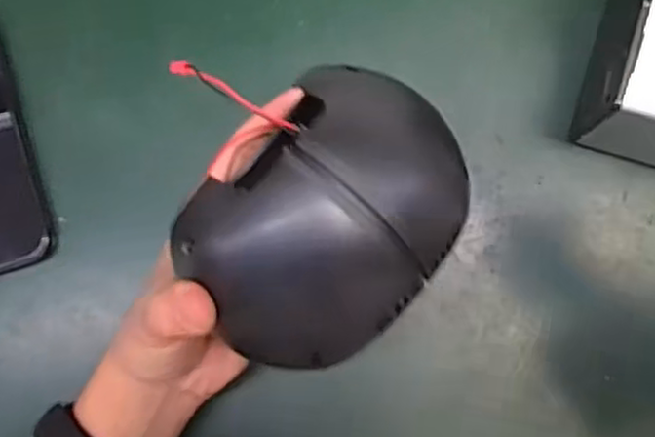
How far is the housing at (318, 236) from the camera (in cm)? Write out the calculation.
Edges: (433, 107), (224, 340)
Actual span ≈ 11.9 cm
Span in pixels = sqrt((433 - 224)^2 + (340 - 107)^2) = 313 px
Focal length ≈ 710 px
Depth = focal length * actual span / span in pixels = 710 * 11.9 / 313 = 27.0 cm
